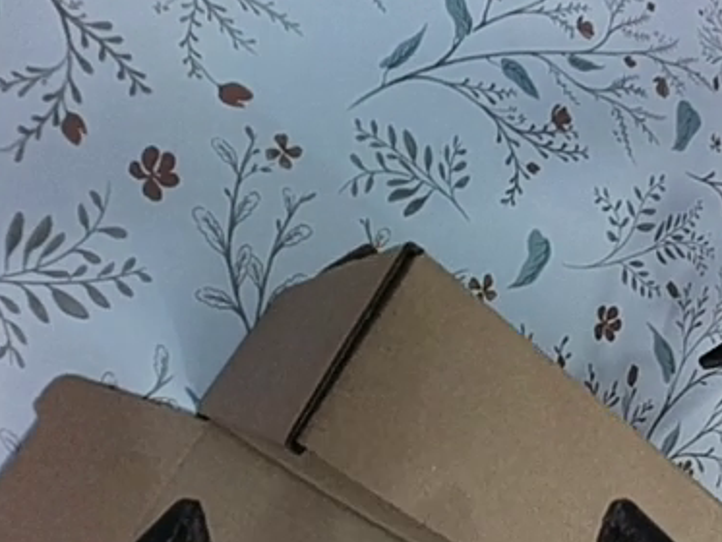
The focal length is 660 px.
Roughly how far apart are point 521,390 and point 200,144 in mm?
133

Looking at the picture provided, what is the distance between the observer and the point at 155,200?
207 millimetres

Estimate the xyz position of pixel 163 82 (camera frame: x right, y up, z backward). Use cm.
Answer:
(-6.7, 6.2, -21.0)

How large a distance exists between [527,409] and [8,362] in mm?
153

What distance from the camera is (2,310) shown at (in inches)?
7.32

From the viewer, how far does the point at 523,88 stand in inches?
10.57

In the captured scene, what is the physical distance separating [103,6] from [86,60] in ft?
0.069

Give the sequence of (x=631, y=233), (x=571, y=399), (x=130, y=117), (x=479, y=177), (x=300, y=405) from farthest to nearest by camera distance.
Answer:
(x=631, y=233)
(x=479, y=177)
(x=130, y=117)
(x=571, y=399)
(x=300, y=405)

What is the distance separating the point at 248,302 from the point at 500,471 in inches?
4.23

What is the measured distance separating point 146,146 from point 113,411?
0.283 feet

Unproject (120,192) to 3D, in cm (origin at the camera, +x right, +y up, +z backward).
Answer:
(-7.8, 2.4, -20.3)

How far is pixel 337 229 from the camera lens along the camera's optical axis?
0.759 feet

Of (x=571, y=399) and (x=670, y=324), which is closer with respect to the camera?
(x=571, y=399)

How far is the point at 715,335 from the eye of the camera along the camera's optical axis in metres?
0.307

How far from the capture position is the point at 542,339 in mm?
263

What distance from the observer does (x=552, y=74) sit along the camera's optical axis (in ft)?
0.905

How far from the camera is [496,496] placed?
140 millimetres

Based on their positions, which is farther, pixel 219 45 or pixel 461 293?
pixel 219 45

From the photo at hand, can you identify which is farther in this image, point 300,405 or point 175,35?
point 175,35

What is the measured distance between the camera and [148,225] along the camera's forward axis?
20.6 centimetres

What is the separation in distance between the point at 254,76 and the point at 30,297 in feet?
0.351

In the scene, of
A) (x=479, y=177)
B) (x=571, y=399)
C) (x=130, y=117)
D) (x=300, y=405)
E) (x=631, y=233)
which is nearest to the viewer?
(x=300, y=405)

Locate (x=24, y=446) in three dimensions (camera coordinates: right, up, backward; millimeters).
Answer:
(-106, -57, -185)
